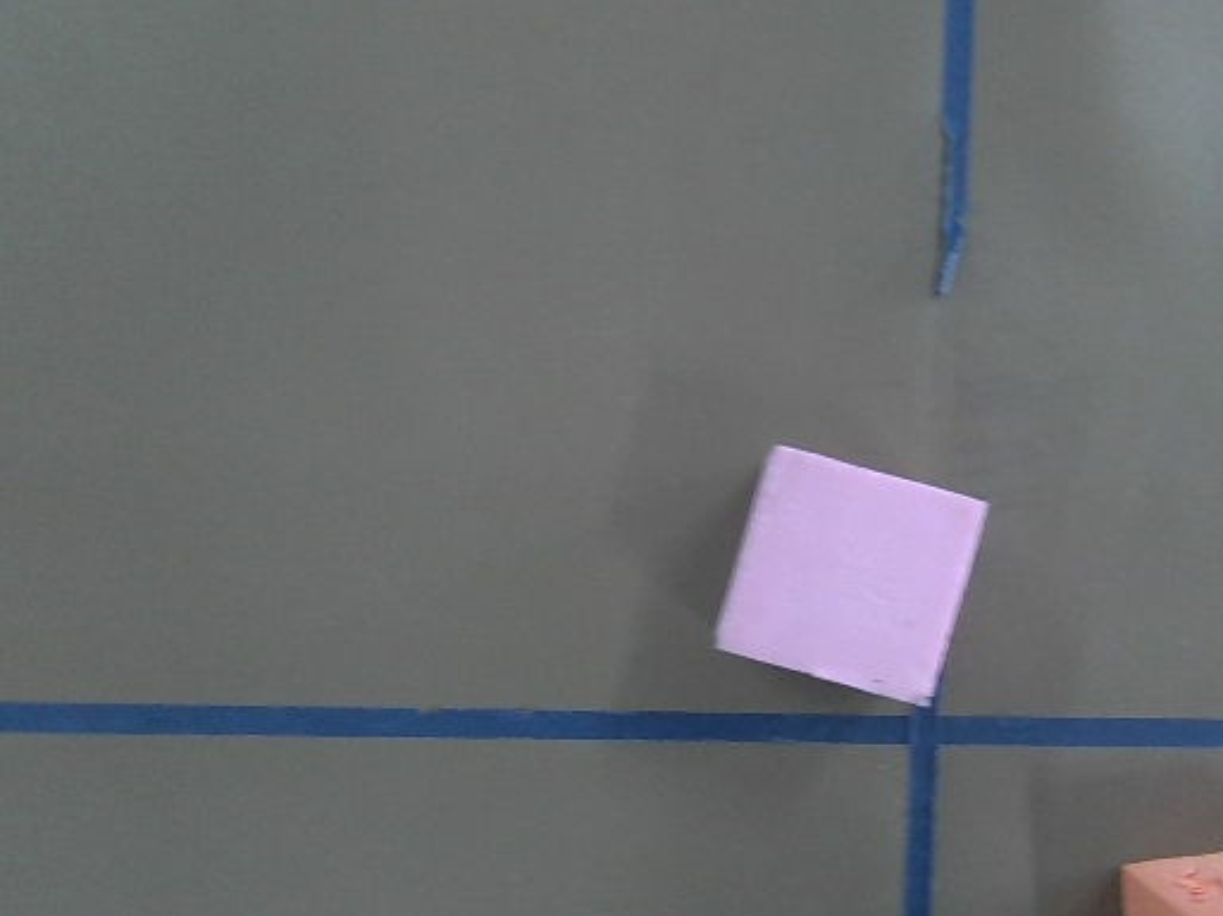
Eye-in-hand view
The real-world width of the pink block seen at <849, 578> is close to 6.3cm.
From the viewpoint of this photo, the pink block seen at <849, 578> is 30.9cm away.
